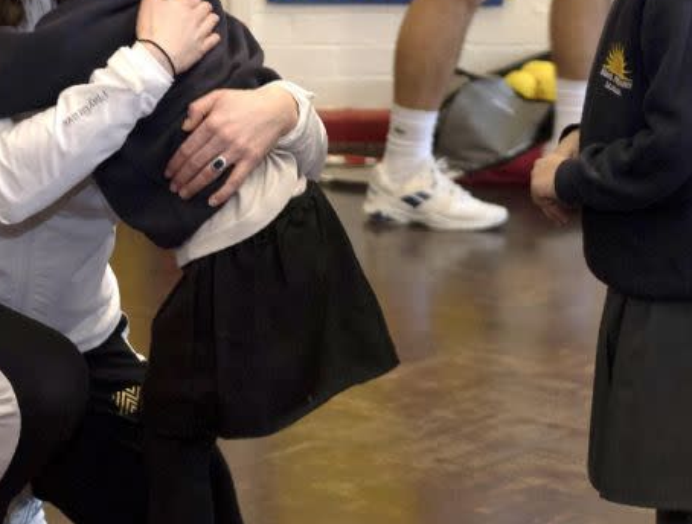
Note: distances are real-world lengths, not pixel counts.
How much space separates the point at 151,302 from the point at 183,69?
1.89 meters

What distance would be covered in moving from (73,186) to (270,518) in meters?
0.77

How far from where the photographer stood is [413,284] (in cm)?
429

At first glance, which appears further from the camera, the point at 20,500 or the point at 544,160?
the point at 20,500

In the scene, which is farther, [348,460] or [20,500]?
[348,460]

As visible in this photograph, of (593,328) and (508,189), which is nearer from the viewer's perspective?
(593,328)

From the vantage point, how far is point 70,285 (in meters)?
2.54

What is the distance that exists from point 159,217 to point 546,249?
8.09ft

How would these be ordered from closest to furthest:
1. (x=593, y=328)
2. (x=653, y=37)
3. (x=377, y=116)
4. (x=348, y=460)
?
(x=653, y=37) → (x=348, y=460) → (x=593, y=328) → (x=377, y=116)

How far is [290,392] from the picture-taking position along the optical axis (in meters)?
2.25

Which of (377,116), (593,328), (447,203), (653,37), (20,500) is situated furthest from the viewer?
(377,116)

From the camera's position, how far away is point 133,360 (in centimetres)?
264

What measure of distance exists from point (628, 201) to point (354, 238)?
2574mm

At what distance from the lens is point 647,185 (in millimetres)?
2090

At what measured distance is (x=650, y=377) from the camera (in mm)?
2165

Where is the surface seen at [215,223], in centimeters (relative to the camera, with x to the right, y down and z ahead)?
(-14, -4, 226)

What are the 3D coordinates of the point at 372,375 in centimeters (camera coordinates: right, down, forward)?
(3, 13, 230)

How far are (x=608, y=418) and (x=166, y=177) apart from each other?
55cm

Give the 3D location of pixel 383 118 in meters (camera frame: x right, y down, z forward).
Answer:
(0.11, -0.41, 5.91)

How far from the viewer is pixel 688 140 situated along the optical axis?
2056 millimetres

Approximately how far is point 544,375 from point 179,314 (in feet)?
4.93

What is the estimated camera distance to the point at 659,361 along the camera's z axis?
2.16 meters

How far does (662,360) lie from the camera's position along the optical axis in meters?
2.16
